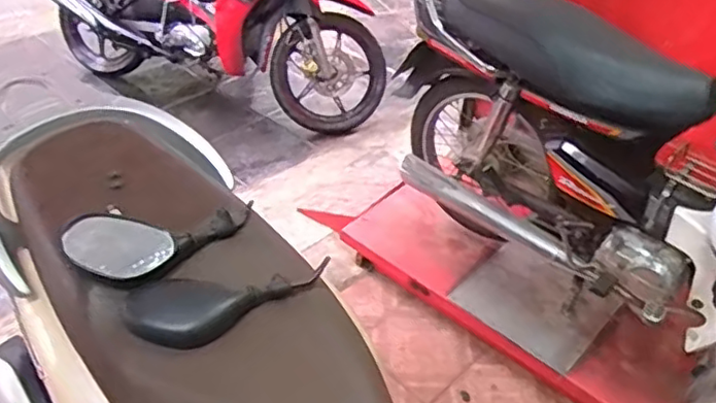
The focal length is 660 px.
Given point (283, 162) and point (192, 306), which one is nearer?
point (192, 306)

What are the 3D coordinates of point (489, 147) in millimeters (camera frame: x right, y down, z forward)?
(359, -146, 1785)

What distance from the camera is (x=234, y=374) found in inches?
32.59

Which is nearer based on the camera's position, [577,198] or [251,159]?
[577,198]

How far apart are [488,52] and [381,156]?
0.961 meters

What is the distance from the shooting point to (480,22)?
1.653m

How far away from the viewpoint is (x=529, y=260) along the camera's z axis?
6.758 ft

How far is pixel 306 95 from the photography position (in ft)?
9.551

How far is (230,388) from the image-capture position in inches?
32.30

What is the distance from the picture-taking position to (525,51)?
5.229 feet

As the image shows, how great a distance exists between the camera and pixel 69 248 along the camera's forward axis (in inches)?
31.78

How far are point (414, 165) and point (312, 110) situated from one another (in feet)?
3.534

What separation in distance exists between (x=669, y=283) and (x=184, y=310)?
123.7 cm

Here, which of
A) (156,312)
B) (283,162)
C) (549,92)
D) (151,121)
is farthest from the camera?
(283,162)

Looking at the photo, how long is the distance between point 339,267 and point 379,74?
3.569 feet

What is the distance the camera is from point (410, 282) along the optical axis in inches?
80.26

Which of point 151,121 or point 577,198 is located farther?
point 577,198

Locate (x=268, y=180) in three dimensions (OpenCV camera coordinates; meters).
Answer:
(-0.361, -0.083, 2.651)

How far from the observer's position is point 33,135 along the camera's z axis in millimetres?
1024

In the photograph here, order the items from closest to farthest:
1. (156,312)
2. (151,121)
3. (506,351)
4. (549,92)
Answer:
(156,312) → (151,121) → (549,92) → (506,351)

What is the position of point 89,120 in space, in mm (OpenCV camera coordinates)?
(-433, -131, 1061)

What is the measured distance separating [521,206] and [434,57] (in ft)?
1.606

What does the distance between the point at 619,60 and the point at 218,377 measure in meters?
1.144
